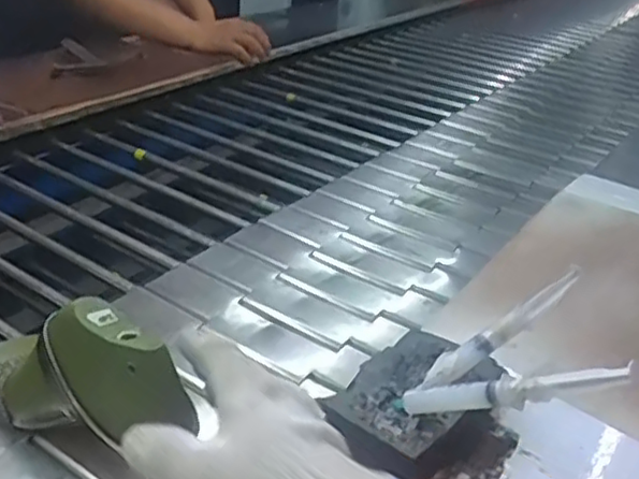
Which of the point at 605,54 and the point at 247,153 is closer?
the point at 247,153

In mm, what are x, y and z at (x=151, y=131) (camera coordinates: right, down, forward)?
(-273, -176, 1159)

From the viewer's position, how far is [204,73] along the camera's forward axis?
4.521 ft

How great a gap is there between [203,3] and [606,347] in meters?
1.371

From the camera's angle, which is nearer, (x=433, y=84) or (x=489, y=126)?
(x=489, y=126)

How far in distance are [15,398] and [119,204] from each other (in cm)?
43.0

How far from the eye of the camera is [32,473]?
0.534 m

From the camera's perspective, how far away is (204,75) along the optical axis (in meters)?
1.378

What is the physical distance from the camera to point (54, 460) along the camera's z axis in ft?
1.793

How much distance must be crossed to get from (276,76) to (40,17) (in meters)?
0.475

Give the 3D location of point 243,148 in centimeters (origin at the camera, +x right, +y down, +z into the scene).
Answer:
(-11.9, -14.1, 110.9)

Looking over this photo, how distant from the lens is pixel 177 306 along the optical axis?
734 mm

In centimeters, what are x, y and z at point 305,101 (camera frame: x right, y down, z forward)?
(-2.6, -25.9, 134.5)

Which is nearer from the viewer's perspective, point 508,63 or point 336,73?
point 336,73

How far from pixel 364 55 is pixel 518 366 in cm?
117.2

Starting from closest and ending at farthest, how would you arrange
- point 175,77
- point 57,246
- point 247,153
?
point 57,246
point 247,153
point 175,77

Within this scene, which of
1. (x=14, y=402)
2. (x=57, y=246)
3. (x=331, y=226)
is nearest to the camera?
(x=14, y=402)

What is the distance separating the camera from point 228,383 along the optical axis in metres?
0.403

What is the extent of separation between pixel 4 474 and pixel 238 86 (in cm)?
97.6

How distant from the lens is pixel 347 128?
1208mm

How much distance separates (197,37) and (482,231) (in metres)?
0.747

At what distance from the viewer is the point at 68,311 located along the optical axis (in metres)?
0.492

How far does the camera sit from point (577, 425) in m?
0.540
